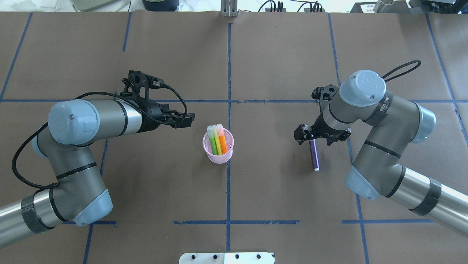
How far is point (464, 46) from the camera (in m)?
0.99
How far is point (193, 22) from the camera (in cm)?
102.4
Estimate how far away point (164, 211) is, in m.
0.77
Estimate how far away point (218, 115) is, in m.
0.88
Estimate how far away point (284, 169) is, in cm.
81.5
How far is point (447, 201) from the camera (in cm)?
48.4
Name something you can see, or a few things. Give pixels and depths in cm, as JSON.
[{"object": "white mounting plate", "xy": [186, 257], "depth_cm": 71.0}, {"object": "small metal cup", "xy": [381, 6], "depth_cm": 107.6}, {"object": "dark blue pot with lid", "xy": [150, 5], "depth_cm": 111.1}, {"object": "aluminium frame post", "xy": [228, 8], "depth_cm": 99.4}]
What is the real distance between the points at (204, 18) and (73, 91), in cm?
56.2
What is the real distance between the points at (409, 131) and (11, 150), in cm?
112.4
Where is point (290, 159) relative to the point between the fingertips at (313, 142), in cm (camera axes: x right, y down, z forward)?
-6.9, 5.7, 2.2
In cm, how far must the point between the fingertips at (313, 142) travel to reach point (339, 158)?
10.8
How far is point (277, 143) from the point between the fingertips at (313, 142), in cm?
11.5
